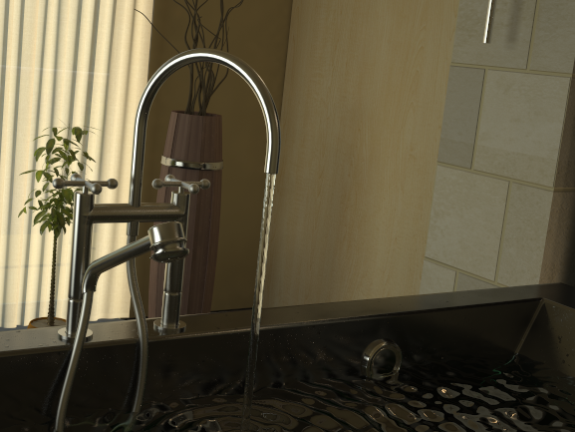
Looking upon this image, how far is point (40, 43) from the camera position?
339 centimetres

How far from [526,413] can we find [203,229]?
168cm

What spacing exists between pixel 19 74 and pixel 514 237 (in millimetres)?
1953

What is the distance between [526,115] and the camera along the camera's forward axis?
250 centimetres

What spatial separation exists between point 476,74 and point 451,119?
164mm

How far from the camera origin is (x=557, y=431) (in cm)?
150

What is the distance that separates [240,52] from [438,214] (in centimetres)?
150

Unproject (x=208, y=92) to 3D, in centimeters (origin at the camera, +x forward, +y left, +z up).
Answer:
(308, 27, 43)

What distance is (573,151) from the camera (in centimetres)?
243

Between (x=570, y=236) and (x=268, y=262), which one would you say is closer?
(x=570, y=236)

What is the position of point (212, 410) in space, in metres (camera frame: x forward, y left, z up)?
(1.42, 0.12, -0.31)

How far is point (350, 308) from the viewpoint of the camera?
1.68 metres

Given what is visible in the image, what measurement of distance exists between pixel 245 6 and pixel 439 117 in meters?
1.13

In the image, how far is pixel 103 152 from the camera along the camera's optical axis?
3606mm

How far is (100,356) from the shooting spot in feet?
4.44

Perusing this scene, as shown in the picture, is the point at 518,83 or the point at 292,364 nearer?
the point at 292,364

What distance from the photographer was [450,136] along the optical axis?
274 centimetres

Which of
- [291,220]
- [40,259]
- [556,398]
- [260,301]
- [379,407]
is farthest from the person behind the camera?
[291,220]

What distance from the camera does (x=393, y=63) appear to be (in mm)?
3446

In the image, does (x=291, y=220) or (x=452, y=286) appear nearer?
(x=452, y=286)

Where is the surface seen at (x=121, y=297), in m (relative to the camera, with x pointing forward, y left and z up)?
(3.80, 0.72, -0.35)

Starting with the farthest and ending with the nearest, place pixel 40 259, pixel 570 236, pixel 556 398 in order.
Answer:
pixel 40 259 > pixel 570 236 > pixel 556 398

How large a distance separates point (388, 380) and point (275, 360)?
0.24 meters
